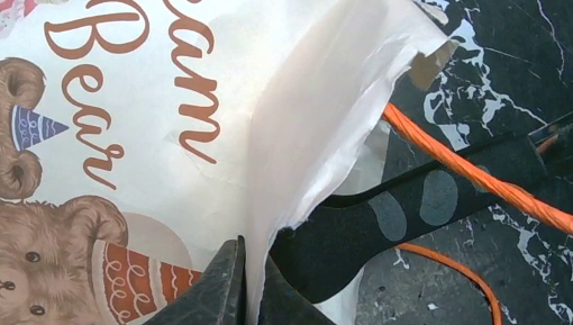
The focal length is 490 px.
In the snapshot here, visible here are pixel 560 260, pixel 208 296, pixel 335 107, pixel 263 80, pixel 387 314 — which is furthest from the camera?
pixel 560 260

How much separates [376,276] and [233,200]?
0.568ft

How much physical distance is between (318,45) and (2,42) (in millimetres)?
106

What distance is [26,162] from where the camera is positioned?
0.153 meters

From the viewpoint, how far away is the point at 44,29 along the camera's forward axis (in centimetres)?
15.5

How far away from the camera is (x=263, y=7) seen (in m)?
0.145

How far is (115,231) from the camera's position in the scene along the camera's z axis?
148 mm

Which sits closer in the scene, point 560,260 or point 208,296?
point 208,296

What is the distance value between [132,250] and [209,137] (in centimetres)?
4.3

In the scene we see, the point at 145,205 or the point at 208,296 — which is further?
the point at 145,205

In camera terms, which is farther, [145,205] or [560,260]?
[560,260]

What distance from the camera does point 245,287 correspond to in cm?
12.3

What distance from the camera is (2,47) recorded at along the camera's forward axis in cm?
15.8

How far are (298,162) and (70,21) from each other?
0.295 feet

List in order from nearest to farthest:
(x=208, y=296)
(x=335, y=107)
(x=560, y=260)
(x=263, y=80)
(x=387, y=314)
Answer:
(x=208, y=296) < (x=335, y=107) < (x=263, y=80) < (x=387, y=314) < (x=560, y=260)

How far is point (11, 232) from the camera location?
15.2cm

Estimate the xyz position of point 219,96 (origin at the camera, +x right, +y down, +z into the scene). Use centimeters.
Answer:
(-2.0, -2.0, 14.7)

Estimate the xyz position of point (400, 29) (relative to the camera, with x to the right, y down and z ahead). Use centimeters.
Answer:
(2.8, -3.3, 12.7)

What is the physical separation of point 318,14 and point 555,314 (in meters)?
0.264

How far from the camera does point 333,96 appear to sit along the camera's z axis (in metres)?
0.127

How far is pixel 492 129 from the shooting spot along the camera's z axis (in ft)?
1.049

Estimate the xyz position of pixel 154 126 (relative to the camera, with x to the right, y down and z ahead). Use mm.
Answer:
(-41, -11, 148)

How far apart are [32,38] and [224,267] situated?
104mm
